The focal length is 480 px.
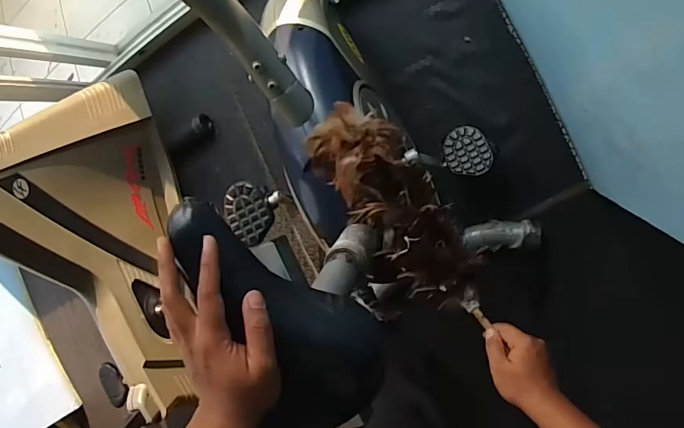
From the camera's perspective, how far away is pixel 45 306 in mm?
1772

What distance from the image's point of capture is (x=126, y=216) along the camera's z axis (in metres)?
1.114

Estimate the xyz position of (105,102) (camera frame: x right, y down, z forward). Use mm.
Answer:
(-618, -275, 1116)

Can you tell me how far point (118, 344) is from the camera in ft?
3.311

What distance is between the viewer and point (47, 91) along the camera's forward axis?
4.069 ft

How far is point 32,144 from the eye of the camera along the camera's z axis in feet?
2.880

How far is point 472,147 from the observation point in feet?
3.285

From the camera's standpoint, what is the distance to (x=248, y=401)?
14.60 inches

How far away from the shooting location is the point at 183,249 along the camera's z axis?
403 mm

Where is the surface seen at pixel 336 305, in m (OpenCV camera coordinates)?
(-0.006, 0.082, 0.429)

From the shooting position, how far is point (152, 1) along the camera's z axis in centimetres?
133.0

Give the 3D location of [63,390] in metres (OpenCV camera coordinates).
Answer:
(-1.185, 0.748, 1.684)
